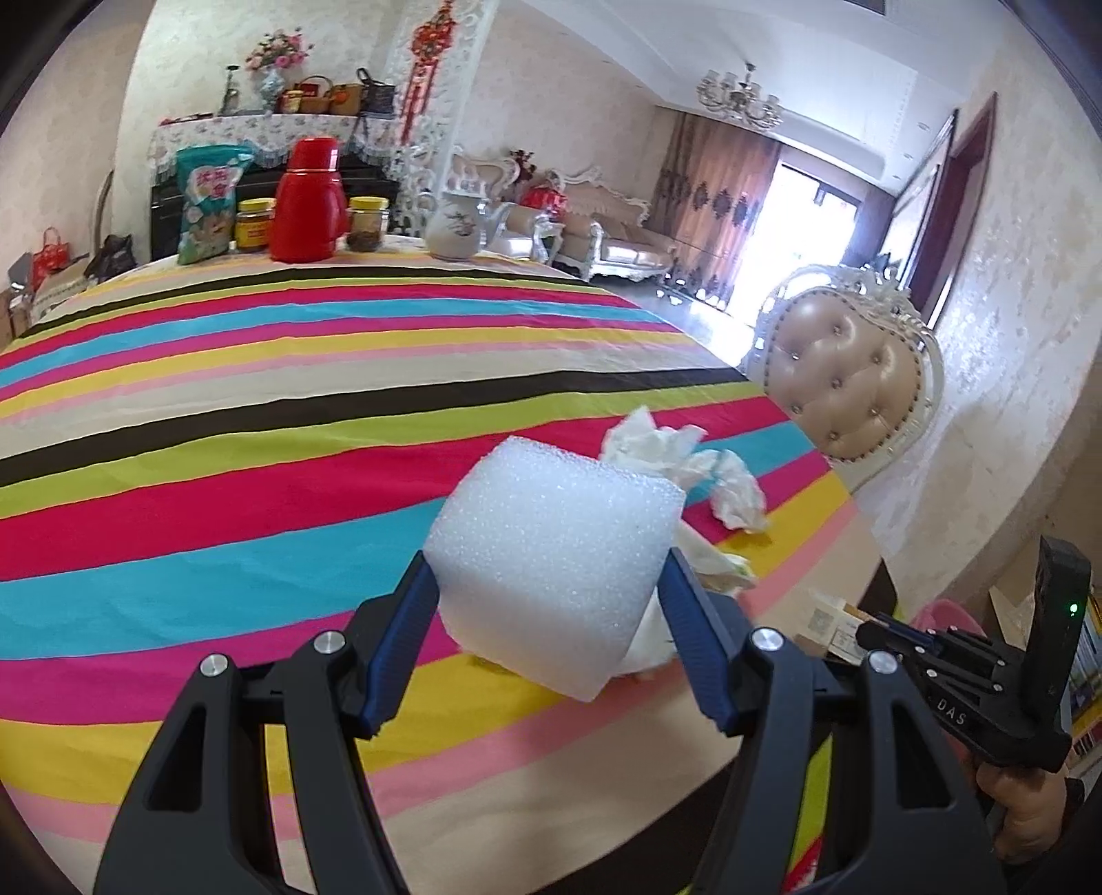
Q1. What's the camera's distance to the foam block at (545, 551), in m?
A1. That's 0.109m.

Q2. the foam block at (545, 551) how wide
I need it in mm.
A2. 61mm wide.

